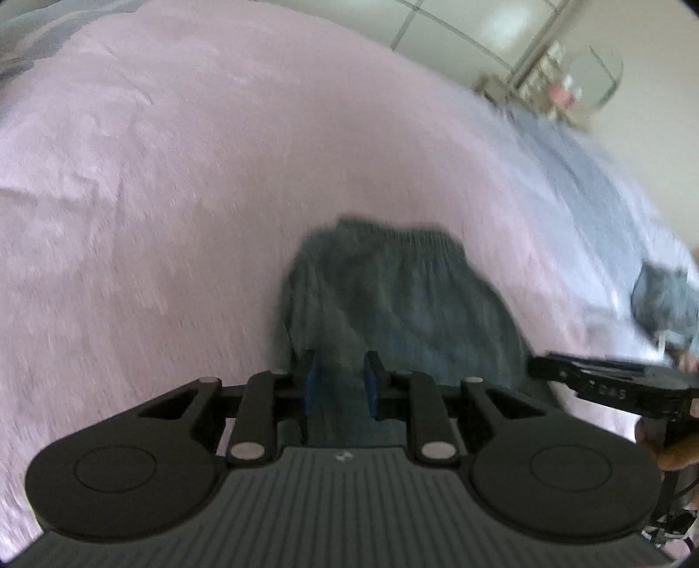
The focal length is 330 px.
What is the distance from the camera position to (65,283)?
141mm

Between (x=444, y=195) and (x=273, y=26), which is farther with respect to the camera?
(x=273, y=26)

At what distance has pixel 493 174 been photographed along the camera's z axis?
1.682 feet

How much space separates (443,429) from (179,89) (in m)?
0.40

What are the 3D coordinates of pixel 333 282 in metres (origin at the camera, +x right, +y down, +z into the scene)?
(-0.005, 0.000, 0.202)

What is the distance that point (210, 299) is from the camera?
182 mm

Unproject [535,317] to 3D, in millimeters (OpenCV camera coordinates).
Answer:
(223, 42, 326)

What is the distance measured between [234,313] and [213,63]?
1.258 feet

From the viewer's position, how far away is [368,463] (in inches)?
2.25

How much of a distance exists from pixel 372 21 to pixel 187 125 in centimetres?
172.9

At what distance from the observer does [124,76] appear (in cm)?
26.8

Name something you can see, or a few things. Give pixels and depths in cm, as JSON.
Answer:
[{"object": "pink bed", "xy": [153, 197], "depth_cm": 20.6}]

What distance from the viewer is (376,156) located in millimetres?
363

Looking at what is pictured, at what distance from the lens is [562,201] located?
65.5 centimetres

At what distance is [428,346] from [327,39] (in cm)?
75.1

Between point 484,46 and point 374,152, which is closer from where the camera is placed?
point 374,152

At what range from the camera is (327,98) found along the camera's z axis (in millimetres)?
408

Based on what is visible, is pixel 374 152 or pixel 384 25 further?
pixel 384 25
